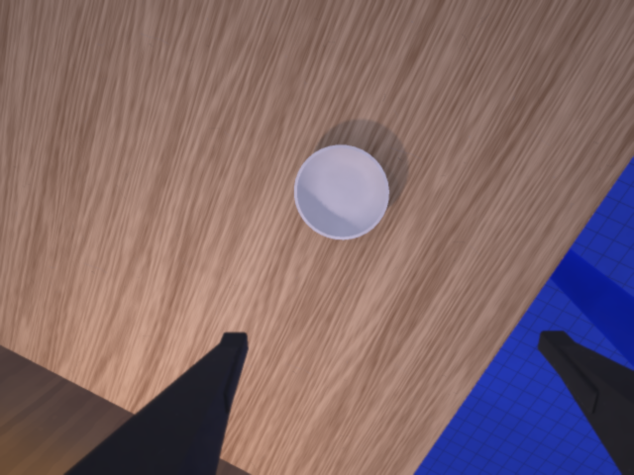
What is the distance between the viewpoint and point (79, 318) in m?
0.54

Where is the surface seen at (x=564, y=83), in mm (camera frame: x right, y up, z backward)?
(220, 137, -368)

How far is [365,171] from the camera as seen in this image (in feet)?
1.36

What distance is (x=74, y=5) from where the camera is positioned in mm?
431

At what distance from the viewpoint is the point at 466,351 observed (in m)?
0.45

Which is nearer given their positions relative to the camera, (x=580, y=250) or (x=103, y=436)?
(x=103, y=436)

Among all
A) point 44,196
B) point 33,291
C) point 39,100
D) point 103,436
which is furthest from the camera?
point 103,436

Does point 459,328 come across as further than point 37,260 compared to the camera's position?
No

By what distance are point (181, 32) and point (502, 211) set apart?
0.37m

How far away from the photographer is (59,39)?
1.457ft

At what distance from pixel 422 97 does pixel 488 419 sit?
1346 millimetres

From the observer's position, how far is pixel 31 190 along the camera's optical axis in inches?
19.82

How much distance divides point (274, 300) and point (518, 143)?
302 millimetres

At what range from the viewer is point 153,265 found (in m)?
0.50

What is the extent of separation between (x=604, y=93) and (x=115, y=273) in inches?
21.76

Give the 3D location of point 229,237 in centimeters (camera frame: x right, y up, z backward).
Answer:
(-10.0, 0.1, -47.0)

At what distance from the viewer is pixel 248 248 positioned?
18.50 inches
